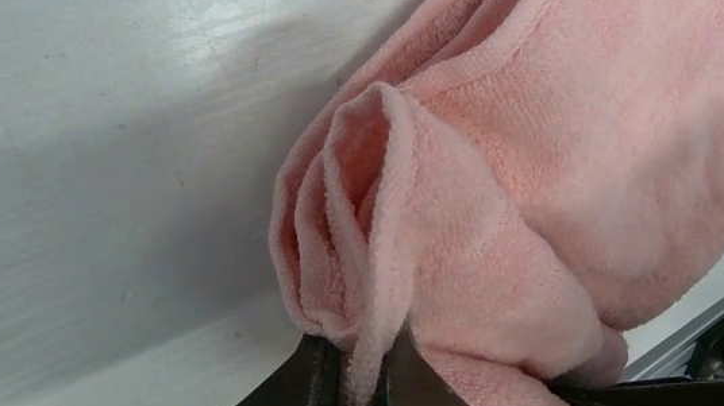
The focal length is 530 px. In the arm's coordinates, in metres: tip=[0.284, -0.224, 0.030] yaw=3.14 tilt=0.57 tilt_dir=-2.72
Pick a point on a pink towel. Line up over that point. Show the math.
Pink towel: pixel (585, 116)
Going straight down, the gripper lands at: (336, 270)
Error right in the image ~ 0.070 m
Error up in the image ~ 0.044 m
Image right, in the arm's axes = (cos(yaw), sin(yaw)) = (cos(3.14), sin(3.14)) = (-1.000, 0.002)
Image up, in the arm's axes = (-sin(yaw), cos(yaw)) = (-0.002, -1.000)
Move = error right * image right + error up * image up = 0.070 * (-1.000, 0.002) + 0.044 * (-0.002, -1.000) = (-0.070, -0.044) m
New position = tip + move = (0.284, -0.224) + (-0.070, -0.044) = (0.214, -0.268) m
Length of the move = sqrt((-0.070)**2 + (-0.044)**2) = 0.083 m
Lined up already (within 0.02 m)? 0.083 >= 0.02, so no
